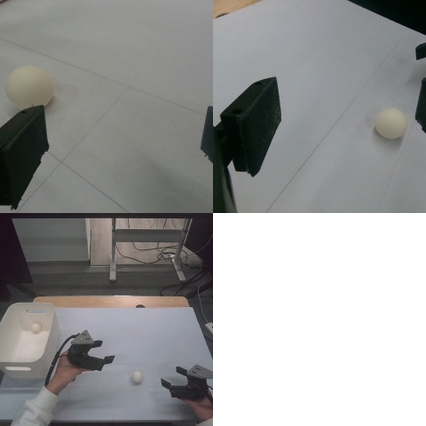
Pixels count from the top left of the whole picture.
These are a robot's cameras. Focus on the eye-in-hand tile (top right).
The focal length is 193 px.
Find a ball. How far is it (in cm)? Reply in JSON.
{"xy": [390, 122], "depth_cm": 23.2}
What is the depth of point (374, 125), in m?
0.27
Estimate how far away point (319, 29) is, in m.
0.40
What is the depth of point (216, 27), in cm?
34.2
